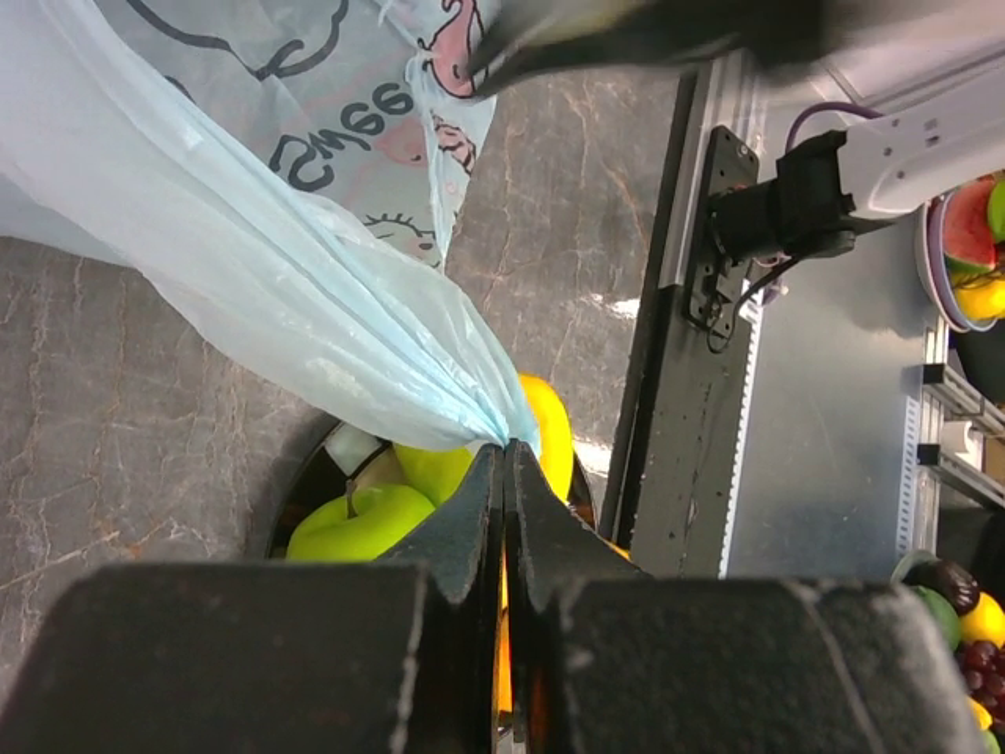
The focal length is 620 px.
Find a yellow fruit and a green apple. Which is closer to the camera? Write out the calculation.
Yellow fruit: at (982, 624), depth ≈ 67.9 cm
Green apple: at (361, 525), depth ≈ 27.7 cm
Compare the depths: 27.7 < 67.9
Answer: green apple
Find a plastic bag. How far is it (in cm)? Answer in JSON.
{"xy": [285, 281], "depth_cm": 13.6}
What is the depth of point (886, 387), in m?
0.761
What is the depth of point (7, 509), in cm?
26.1
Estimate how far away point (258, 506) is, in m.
0.321
